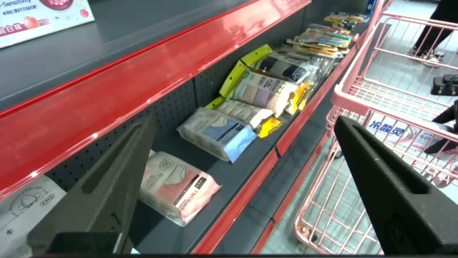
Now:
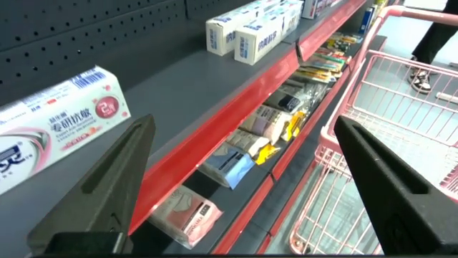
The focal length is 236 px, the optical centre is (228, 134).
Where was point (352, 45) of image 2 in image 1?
[358, 24]
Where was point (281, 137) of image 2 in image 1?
[286, 110]
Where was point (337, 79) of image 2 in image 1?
[344, 55]
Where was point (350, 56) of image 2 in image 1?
[357, 34]
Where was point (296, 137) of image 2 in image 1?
[302, 110]
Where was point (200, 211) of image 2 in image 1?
[194, 184]
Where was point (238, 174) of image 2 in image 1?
[239, 146]
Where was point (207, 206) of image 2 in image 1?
[204, 179]
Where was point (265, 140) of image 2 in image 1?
[268, 111]
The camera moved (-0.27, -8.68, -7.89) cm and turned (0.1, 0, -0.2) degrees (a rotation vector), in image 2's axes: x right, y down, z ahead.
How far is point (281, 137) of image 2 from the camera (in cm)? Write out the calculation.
Match in image 1: (286, 110)
Lens distortion: small
Corrected for the turn = (286, 110) rotated by (-0.1, 0, 0.2) degrees = (286, 111)
Parallax in y = 111 - 137 = -26 px
Pixels from centre = 111 - 134 = -23 px
Depth = (focal length · move down - pixels from centre · move ahead) / parallax = (236 · (-8.68) - (-23) · (-7.89)) / (-26) = (-2048.48 - 181.47) / (-26) = -2229.95 / (-26) = 85.8 cm
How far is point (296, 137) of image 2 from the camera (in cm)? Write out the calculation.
Match in image 1: (302, 110)
Lens distortion: small
Corrected for the turn = (302, 110) rotated by (-0.1, 0, 0.2) degrees = (302, 111)
Parallax in y = 111 - 137 = -26 px
Pixels from centre = 111 - 134 = -23 px
Depth = (focal length · move down - pixels from centre · move ahead) / parallax = (236 · (-8.68) - (-23) · (-7.89)) / (-26) = (-2048.48 - 181.47) / (-26) = -2229.95 / (-26) = 85.8 cm
